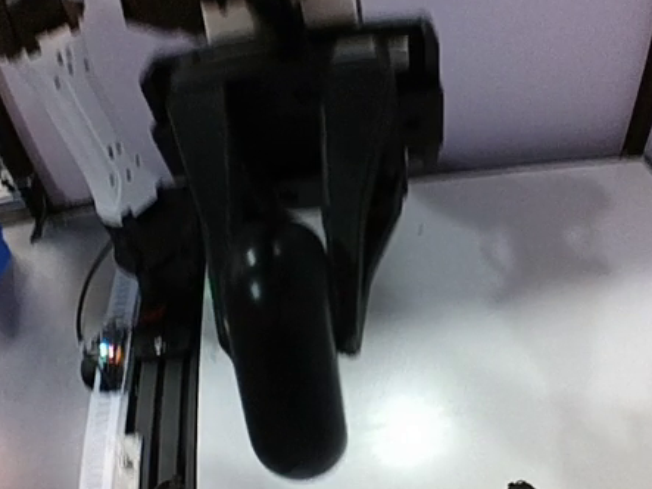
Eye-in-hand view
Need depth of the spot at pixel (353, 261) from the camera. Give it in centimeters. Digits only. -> 12.7
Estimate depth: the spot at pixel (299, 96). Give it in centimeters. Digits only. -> 15.2
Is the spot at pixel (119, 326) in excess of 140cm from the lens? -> no
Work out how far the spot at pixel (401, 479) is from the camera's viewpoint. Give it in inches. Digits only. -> 16.7
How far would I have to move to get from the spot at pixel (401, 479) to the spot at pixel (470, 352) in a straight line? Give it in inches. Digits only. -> 6.3
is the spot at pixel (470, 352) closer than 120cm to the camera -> yes
